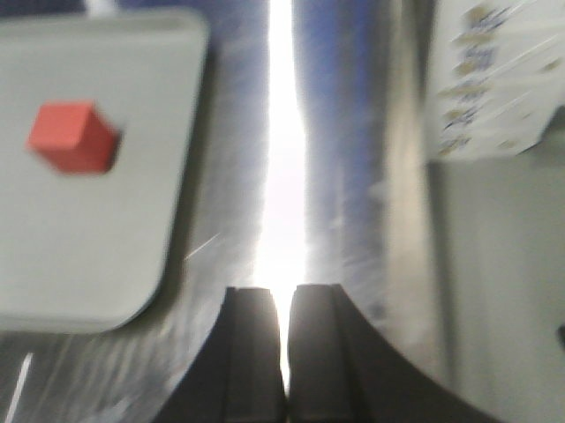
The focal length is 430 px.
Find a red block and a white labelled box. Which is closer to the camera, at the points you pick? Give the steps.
Red block: pixel (72, 137), depth: about 27.8 cm
White labelled box: pixel (495, 79), depth: about 87.7 cm
Comparison: 27.8 < 87.7
Closer: red block
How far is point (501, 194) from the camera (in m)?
1.034
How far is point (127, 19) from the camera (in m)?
0.350
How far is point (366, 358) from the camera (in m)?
0.083
